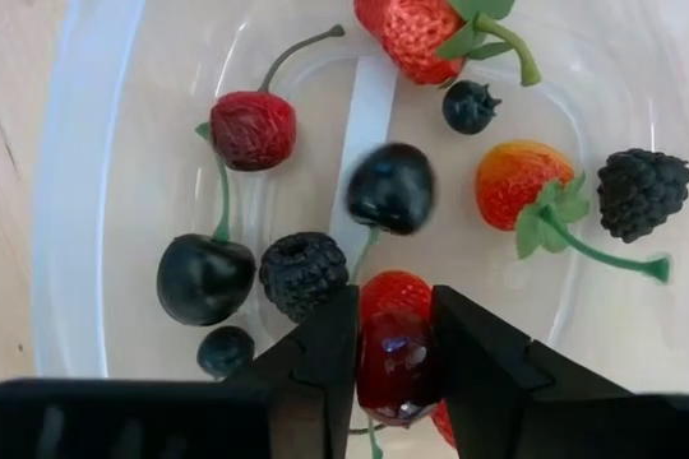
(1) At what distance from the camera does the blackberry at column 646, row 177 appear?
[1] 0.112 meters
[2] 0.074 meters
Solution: 1
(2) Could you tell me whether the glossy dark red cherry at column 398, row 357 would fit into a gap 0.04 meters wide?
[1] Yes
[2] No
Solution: 1
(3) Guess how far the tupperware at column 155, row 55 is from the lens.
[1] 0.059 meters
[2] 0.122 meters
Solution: 2
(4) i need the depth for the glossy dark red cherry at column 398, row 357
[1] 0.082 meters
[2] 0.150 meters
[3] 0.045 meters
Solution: 1
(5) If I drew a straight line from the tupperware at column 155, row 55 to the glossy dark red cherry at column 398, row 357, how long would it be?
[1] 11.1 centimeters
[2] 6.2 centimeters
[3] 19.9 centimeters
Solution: 1
